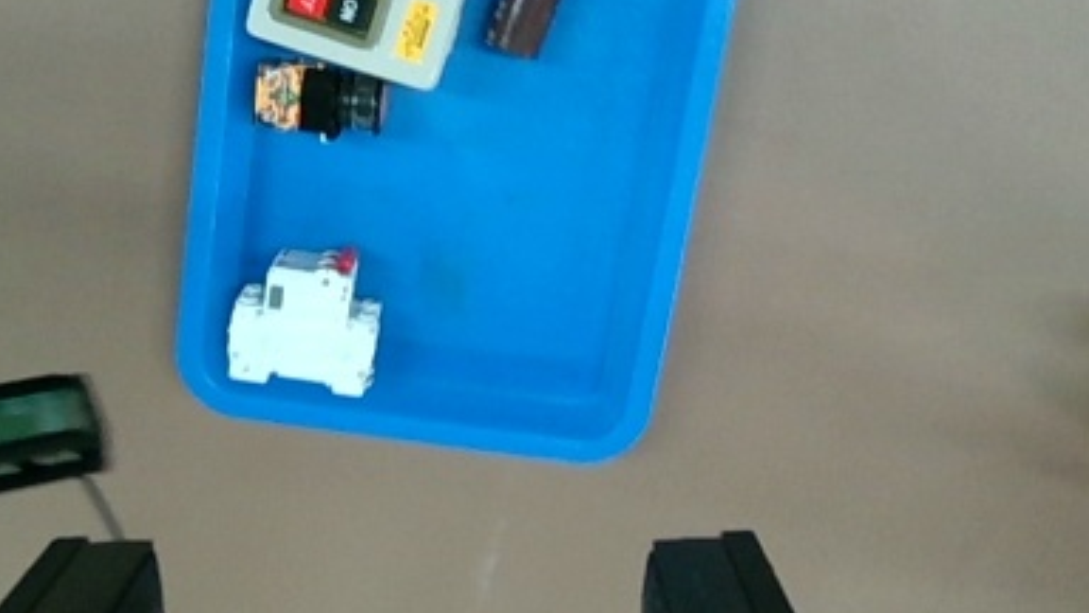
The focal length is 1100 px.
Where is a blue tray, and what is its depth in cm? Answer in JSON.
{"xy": [517, 202], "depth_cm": 61.1}
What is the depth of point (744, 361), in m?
0.637
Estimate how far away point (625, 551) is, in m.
0.665
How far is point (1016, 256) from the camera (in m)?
0.624
